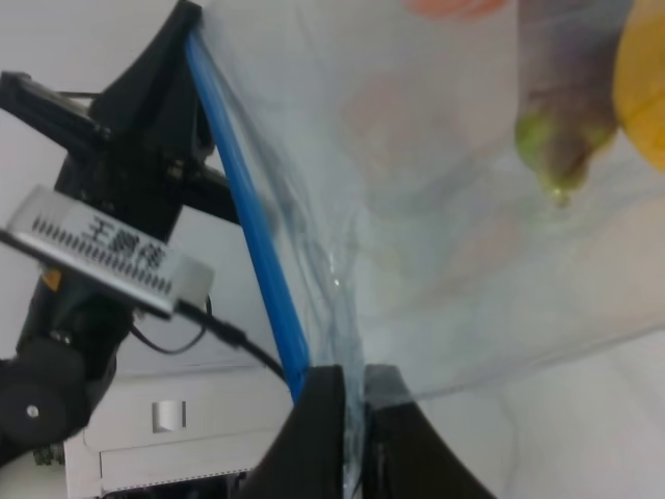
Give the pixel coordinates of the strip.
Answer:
[250,239]

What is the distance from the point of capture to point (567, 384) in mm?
313

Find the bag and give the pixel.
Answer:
[436, 208]
